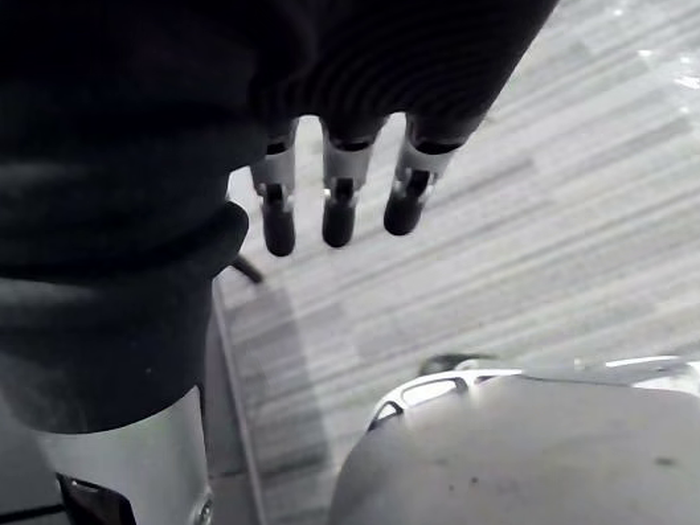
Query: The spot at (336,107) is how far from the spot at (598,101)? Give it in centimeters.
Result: approximately 71.2 centimeters
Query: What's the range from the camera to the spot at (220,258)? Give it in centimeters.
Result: approximately 6.7 centimeters
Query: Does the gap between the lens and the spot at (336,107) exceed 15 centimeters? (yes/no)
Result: no
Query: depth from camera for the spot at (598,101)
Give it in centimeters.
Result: approximately 66.0 centimeters
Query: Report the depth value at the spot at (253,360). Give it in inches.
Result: approximately 27.6 inches
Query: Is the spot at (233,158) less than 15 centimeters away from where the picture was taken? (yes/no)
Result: yes
